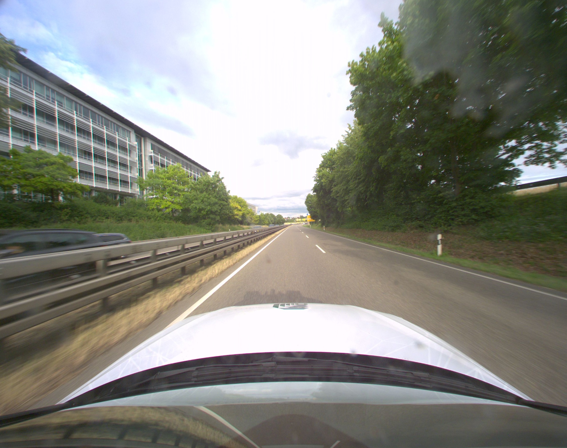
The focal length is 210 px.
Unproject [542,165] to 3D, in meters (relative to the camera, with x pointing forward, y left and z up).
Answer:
(9.42, -11.32, 2.51)

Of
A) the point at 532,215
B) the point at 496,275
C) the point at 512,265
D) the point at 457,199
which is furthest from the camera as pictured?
the point at 457,199

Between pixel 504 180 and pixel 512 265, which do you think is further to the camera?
pixel 504 180

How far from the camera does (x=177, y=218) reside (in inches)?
1661

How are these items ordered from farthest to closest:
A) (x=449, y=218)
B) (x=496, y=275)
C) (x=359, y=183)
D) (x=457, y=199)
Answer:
(x=359, y=183) → (x=449, y=218) → (x=457, y=199) → (x=496, y=275)

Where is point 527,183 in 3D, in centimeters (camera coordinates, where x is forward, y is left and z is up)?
(1287, -1459, 234)

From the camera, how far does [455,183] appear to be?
1332cm

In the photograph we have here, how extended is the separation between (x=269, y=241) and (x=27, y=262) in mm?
16290

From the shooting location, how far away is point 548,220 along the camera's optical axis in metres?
9.17

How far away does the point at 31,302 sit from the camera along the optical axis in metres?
2.31

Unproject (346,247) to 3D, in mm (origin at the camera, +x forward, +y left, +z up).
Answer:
(12905, -3565, -1507)

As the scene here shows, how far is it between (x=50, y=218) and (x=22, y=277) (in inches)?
1097

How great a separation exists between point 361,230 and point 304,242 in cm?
1570

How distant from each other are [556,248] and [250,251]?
41.5 feet

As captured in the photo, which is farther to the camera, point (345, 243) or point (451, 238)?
point (345, 243)

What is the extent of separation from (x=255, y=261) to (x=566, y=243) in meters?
11.6

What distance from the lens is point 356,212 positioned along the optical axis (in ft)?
125

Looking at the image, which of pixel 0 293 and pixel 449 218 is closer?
pixel 0 293

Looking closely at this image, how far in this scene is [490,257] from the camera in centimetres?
968

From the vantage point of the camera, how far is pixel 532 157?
408 inches

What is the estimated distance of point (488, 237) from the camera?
1078cm

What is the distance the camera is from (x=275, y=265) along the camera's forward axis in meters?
7.83

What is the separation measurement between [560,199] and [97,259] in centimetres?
1702
